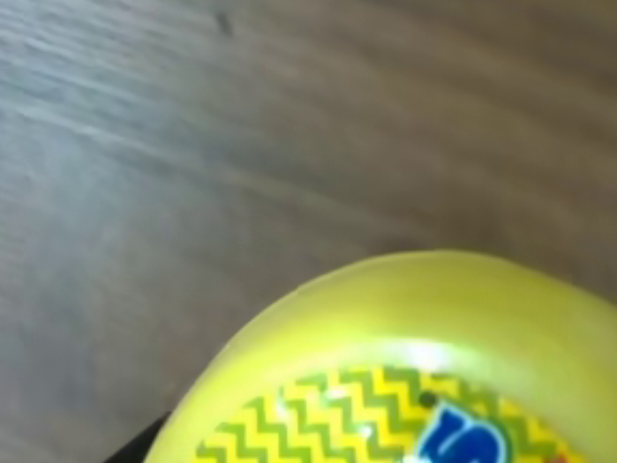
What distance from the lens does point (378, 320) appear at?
63 mm

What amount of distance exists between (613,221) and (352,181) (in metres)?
0.058

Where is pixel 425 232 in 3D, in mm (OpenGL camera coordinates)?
(25, 0, -148)

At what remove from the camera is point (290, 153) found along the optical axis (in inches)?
5.99

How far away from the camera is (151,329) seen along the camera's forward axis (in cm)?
15.5

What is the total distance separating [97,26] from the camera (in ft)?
0.517

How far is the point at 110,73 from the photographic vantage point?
157 mm

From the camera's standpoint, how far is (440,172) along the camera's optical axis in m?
0.148

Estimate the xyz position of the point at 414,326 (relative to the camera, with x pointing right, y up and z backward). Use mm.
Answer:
(10, -8, -62)

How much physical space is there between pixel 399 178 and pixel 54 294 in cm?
7.6

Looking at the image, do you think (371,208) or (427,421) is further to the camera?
(371,208)

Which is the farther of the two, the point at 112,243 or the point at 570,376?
the point at 112,243

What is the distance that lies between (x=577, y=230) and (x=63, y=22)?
121 millimetres

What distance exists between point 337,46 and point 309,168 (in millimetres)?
28

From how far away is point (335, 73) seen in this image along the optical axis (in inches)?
5.95

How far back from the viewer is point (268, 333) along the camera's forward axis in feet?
0.224

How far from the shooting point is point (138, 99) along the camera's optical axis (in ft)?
0.512

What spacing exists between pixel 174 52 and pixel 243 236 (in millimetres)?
43

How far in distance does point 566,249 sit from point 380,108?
5.1 cm

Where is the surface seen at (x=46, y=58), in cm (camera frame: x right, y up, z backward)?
(-5.6, 3.8, -15.9)

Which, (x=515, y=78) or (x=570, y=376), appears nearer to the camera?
(x=570, y=376)
